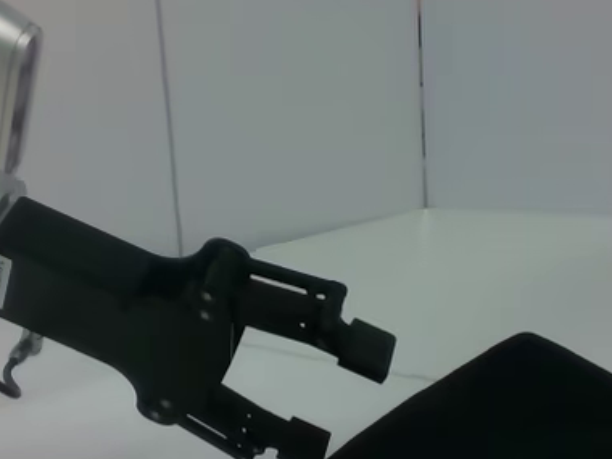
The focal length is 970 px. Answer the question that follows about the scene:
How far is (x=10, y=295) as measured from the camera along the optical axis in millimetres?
351

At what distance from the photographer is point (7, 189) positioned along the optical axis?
0.36 metres

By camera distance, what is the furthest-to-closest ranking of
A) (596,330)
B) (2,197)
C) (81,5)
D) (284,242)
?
(284,242) → (81,5) → (596,330) → (2,197)

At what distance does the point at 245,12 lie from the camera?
106.7cm

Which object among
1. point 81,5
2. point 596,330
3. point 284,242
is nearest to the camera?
point 596,330

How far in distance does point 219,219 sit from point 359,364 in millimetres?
715

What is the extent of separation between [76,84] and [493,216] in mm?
539

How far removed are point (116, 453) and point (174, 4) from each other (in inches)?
24.51

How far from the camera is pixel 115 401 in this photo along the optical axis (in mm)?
572

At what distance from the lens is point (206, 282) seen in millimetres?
347

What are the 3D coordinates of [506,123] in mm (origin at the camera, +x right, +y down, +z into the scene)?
(243, -129, 1193)

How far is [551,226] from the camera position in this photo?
111.4cm

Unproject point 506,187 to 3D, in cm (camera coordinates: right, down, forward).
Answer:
(24.7, -5.1, 121.1)

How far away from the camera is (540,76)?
1150 millimetres

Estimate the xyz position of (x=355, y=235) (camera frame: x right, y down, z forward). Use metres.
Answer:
(0.057, 0.008, 1.138)

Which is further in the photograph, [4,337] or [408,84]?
[408,84]

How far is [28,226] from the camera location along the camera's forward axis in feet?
1.16

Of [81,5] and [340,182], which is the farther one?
[340,182]

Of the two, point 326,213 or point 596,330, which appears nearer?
point 596,330

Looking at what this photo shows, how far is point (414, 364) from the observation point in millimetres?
609

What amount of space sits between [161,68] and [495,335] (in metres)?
0.50

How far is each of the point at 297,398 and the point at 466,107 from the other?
74.4cm

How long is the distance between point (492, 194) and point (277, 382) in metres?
0.70
